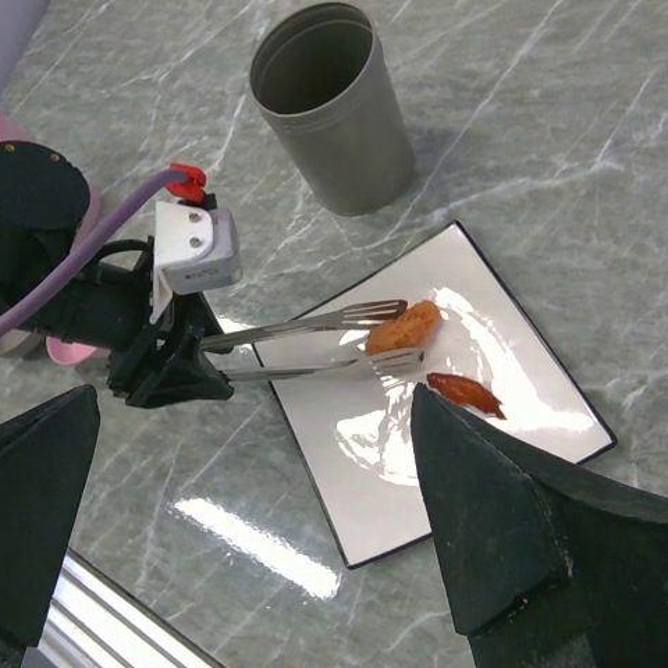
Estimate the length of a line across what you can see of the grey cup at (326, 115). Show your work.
Actual span ≈ 9.7 cm
Edge pixels: (280, 139), (392, 83)
Span in pixels = √((392 − 280)² + (139 − 83)²) = 125 px
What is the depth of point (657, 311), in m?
0.407
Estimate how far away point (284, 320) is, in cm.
53.2
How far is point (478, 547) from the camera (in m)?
0.100
